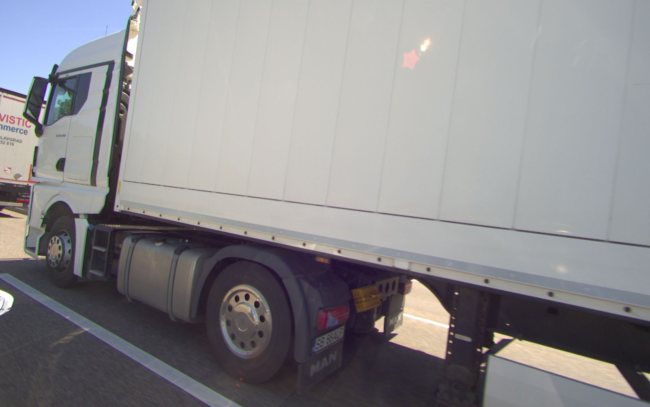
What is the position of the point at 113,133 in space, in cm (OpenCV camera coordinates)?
(-261, -93, 409)

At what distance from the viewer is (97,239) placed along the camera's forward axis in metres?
4.11

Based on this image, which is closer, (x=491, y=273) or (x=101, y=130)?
(x=491, y=273)

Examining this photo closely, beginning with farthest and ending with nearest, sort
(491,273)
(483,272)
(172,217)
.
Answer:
(172,217), (491,273), (483,272)

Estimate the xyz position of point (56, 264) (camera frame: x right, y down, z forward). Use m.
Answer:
(-3.77, 0.69, 4.66)

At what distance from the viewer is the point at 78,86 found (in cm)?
445

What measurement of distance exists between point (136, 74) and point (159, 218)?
5.57 ft

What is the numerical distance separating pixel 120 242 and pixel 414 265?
3.38 m

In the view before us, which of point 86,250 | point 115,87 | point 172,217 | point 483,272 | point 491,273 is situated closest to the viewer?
point 483,272

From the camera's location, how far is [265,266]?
3.05m

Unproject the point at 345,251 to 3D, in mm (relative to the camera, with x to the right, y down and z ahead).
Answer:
(127, 246, 2213)

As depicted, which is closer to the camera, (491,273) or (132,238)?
(491,273)

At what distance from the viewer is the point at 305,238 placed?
248cm

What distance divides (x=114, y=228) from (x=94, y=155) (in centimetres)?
112

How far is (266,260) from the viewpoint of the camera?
294cm

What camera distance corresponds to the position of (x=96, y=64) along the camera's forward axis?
15.0ft

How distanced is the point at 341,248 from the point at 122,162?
3.15 metres

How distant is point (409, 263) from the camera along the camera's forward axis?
2.02 metres

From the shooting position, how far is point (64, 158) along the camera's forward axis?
475 centimetres

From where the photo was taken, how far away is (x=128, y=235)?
3829 millimetres

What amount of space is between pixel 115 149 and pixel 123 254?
126 cm

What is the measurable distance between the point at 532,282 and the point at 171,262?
127 inches

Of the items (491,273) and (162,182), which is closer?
(491,273)
